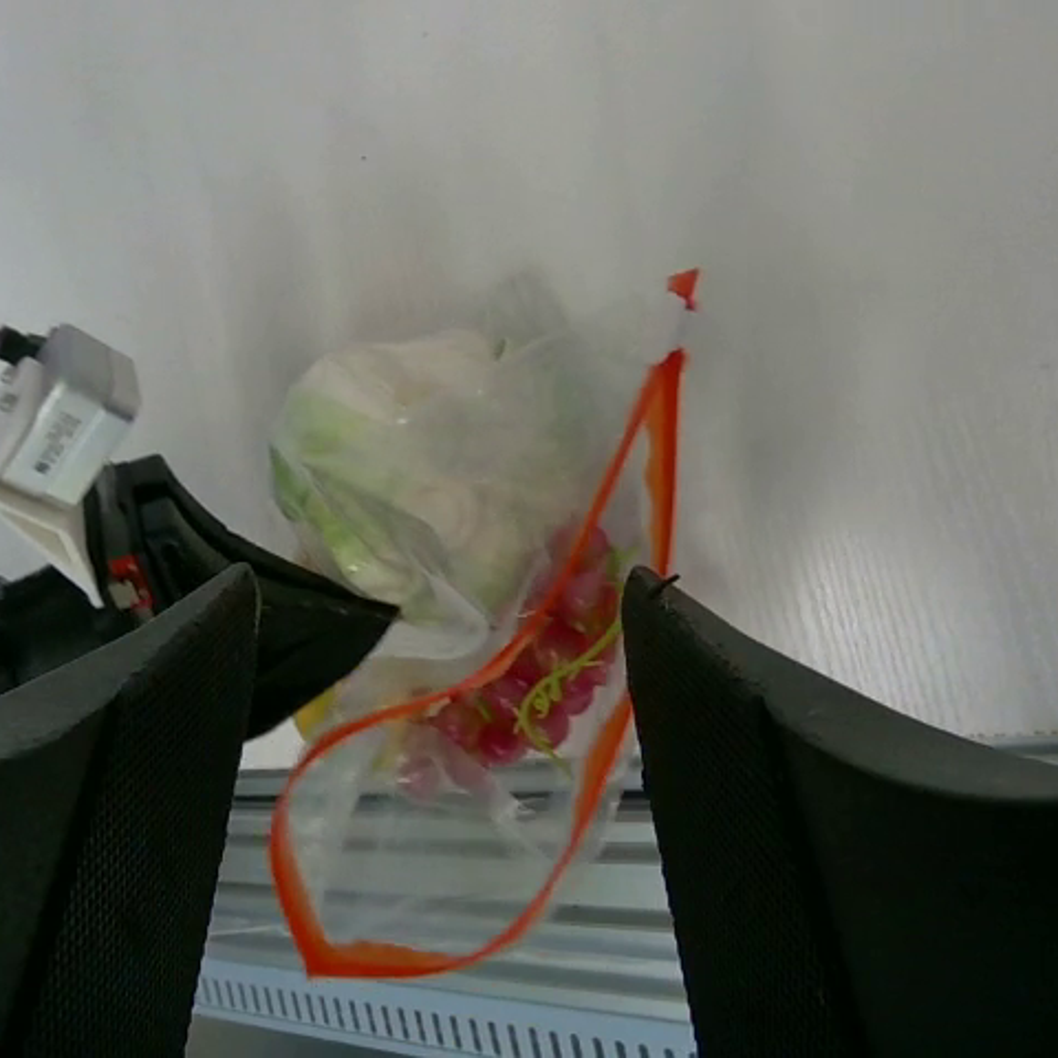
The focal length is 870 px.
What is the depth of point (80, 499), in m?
0.261
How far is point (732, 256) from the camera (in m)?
0.315
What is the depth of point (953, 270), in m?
0.282
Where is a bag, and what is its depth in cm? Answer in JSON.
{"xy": [461, 474], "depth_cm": 37.2}
